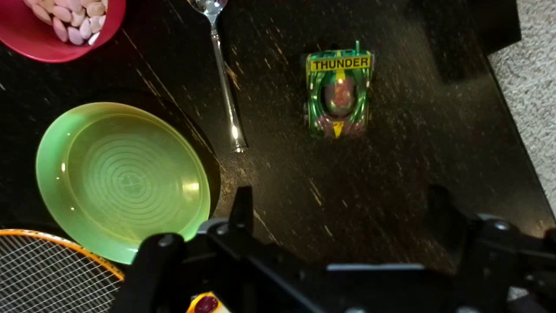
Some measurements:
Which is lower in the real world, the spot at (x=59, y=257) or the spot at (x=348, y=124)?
the spot at (x=59, y=257)
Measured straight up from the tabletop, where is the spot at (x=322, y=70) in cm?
approx. 3.9 cm
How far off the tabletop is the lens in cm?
approx. 30.7 cm
